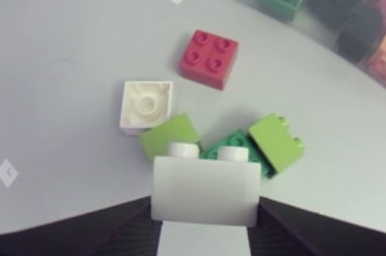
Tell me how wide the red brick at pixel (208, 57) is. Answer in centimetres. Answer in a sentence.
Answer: The span of the red brick at pixel (208, 57) from edge to edge is 3.3 cm.
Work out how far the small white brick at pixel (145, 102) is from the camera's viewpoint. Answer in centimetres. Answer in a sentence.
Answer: The z-distance from the camera to the small white brick at pixel (145, 102) is 20.6 cm.
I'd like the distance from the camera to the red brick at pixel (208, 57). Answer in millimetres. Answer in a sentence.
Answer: The z-distance from the camera to the red brick at pixel (208, 57) is 214 mm.
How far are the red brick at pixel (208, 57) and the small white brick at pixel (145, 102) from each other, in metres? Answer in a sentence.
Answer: In the real scene, the red brick at pixel (208, 57) and the small white brick at pixel (145, 102) are separated by 0.051 m, point to point.
